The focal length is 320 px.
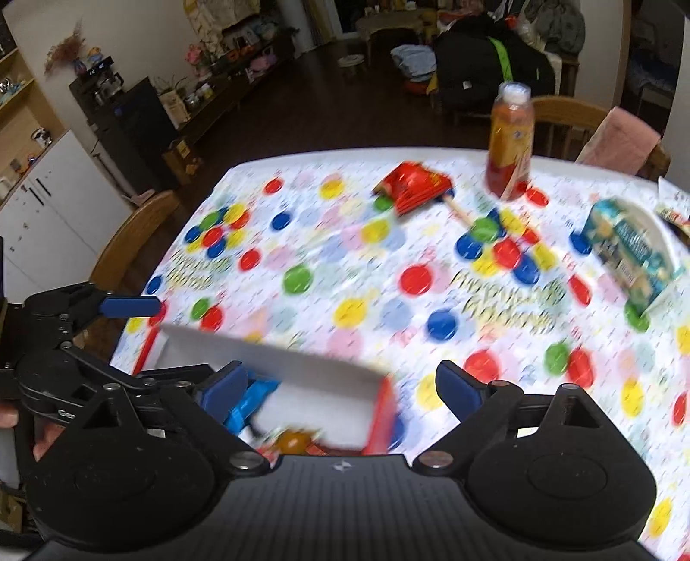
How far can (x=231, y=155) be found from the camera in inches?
86.73

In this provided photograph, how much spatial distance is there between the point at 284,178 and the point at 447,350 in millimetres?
455

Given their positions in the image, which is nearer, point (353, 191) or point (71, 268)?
point (353, 191)

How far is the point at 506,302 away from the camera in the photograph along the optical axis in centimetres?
36.2

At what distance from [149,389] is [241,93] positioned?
3378 millimetres

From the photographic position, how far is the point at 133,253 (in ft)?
2.185

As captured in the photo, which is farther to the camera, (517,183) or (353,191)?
(353,191)

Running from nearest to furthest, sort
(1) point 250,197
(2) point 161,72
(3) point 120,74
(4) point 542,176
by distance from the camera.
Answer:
(4) point 542,176, (1) point 250,197, (3) point 120,74, (2) point 161,72

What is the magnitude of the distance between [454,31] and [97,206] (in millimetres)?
2421

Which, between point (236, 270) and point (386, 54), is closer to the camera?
point (236, 270)

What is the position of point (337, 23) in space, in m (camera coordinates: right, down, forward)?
(-0.050, -3.852, 3.541)

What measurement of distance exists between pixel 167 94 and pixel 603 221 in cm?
277.1

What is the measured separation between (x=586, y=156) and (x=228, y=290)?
0.925m

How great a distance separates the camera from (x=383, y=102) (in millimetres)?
2155

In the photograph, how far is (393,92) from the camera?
222.0 cm

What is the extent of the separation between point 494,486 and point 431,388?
304 millimetres

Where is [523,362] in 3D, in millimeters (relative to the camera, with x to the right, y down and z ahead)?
(205, 84, 316)

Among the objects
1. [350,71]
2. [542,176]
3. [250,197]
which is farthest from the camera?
[350,71]

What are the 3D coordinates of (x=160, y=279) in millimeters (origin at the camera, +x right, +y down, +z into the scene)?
(-336, -16, 536)

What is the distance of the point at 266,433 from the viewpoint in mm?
339

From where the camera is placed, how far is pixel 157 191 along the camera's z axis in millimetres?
2084

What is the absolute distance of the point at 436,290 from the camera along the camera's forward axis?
0.397 metres

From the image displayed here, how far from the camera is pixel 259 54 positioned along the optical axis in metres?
2.934
